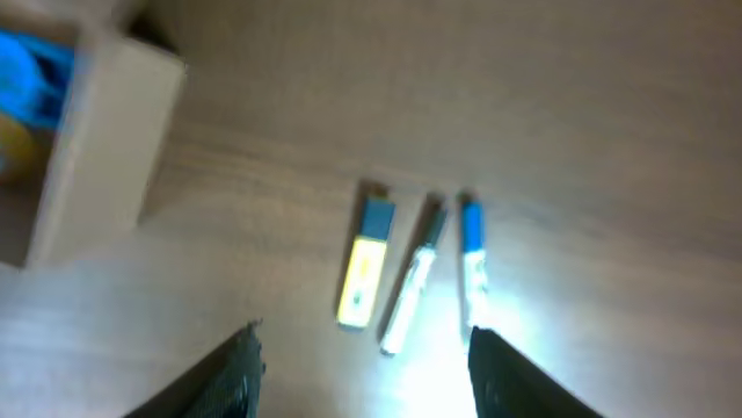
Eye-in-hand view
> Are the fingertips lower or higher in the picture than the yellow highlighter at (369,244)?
lower
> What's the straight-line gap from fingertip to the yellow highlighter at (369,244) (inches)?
7.9 inches
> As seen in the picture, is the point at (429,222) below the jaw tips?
no
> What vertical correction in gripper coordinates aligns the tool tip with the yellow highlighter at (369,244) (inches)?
down: 3.1 inches
